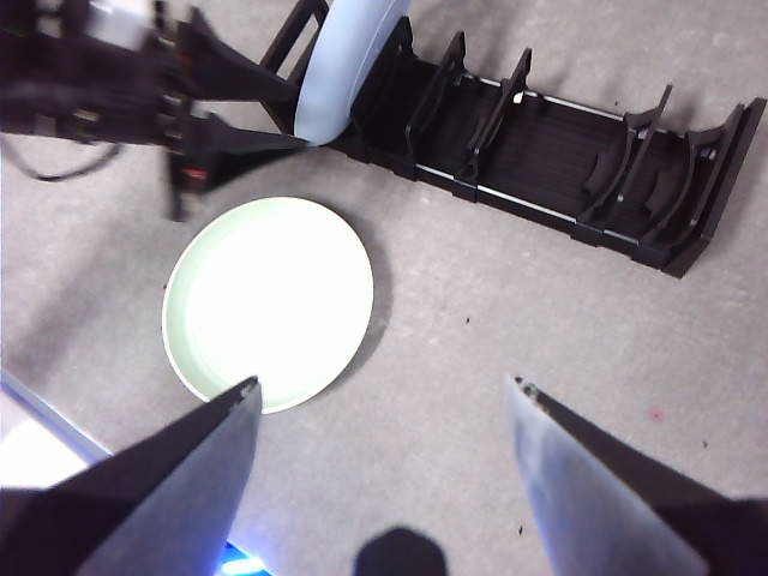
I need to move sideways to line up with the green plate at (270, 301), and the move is 11.4 cm to the left.
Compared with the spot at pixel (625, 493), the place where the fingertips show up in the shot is higher.
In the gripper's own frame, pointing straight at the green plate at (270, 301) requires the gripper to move down.
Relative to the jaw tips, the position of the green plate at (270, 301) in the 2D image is higher.
